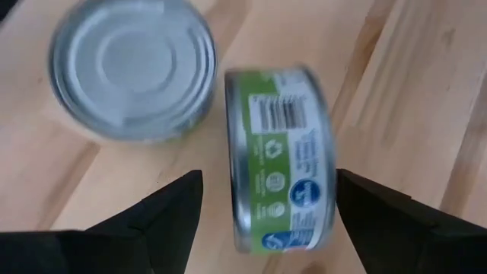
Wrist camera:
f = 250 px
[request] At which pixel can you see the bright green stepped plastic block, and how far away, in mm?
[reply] Not in this picture.
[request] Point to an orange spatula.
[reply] Orange spatula not found.
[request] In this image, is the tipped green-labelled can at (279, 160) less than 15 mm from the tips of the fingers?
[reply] No.
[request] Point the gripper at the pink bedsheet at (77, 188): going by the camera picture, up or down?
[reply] No pink bedsheet visible.
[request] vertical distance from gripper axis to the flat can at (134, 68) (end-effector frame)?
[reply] Up 44 mm.
